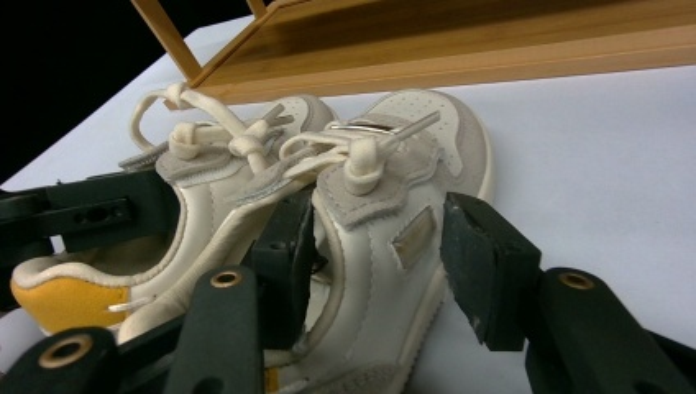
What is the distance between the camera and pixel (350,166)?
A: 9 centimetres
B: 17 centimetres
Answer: A
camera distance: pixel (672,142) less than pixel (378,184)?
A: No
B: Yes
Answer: A
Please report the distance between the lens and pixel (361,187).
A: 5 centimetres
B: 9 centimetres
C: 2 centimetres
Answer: B
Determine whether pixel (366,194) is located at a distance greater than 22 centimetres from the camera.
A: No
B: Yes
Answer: A
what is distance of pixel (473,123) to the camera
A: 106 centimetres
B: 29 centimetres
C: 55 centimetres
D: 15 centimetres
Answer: D
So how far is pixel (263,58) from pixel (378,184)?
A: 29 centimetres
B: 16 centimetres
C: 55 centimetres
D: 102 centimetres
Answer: A
